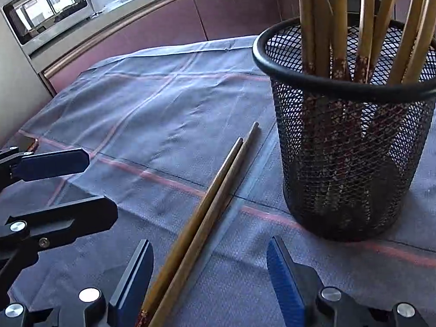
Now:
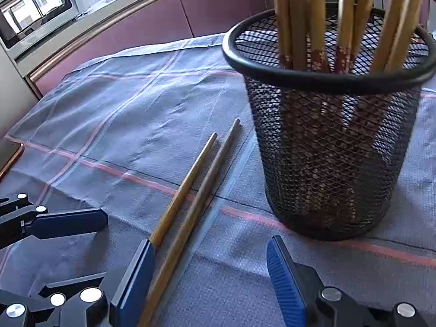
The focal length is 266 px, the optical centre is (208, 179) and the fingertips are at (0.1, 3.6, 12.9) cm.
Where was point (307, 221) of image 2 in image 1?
[324, 221]
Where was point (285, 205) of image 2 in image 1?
[304, 206]
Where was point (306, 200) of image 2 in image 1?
[325, 201]
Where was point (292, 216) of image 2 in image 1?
[311, 217]
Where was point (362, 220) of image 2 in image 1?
[376, 222]
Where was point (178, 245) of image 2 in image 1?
[197, 243]
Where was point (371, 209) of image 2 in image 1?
[384, 212]
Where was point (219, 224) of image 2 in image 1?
[238, 223]
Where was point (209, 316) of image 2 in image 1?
[227, 312]
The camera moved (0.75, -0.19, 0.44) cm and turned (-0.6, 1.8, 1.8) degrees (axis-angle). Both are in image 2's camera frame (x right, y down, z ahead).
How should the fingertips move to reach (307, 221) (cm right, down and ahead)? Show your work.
Match in image 1: (324, 221)
Lens distortion: too large to triangulate
Depth by eye ≈ 12.4 cm
Right of the camera ≈ 4.9 cm
Down from the camera ≈ 2.1 cm
From the fingertips = (right, down, depth) - fingertips = (4.9, 2.1, 12.4) - (0.1, 3.6, 12.9) = (4.8, -1.5, -0.5) cm
Would the fingertips close on that exact spot? maybe
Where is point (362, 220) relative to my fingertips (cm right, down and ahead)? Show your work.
Match in image 1: (376, 222)
Lens distortion: too large to triangulate
Depth by eye ≈ 11.6 cm
Right of the camera ≈ 7.7 cm
Down from the camera ≈ 2.1 cm
From the fingertips = (right, down, depth) - fingertips = (7.7, 2.1, 11.6) - (0.1, 3.6, 12.9) = (7.6, -1.5, -1.3) cm
Would the fingertips close on that exact spot? no
